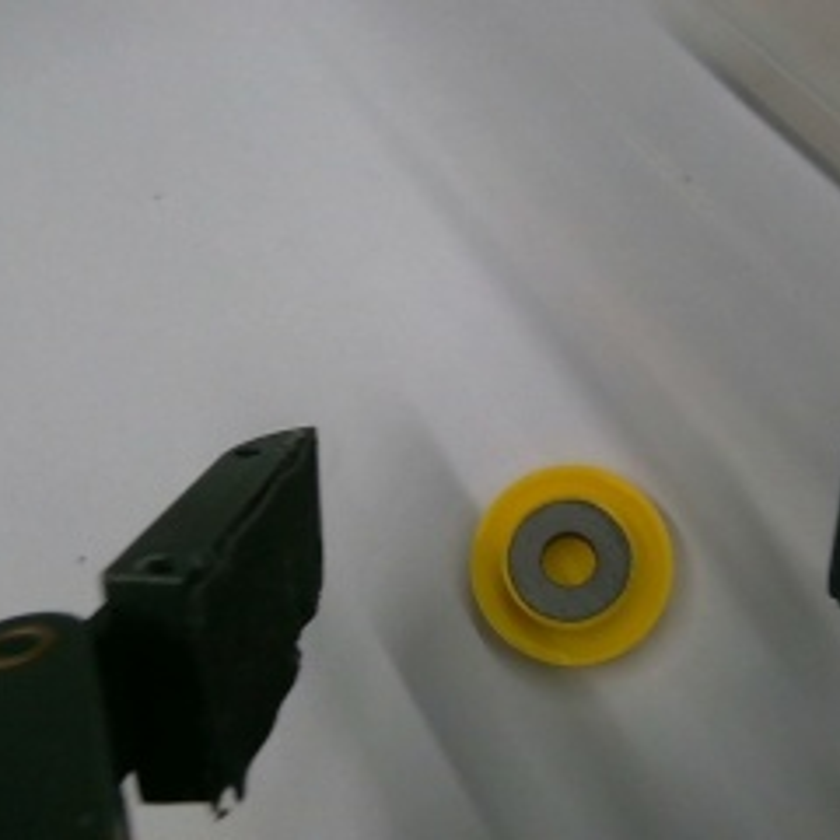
How wide is the yellow disc, so I know how far to open the claw? Reply in plain English.
Answer:
Edge to edge, the yellow disc spans 2.9 cm.
The yellow wheel is how far from the camera? Reply in plain English.
Answer:
The range from the camera to the yellow wheel is 11.5 cm.
Does the yellow wheel fit in 1.5 cm of space side to side? Answer yes or no.
Answer:
No
Depth estimate for the yellow disc, please. Reply in plain English.
Answer:
The distance between the lens and the yellow disc is 11.0 cm.
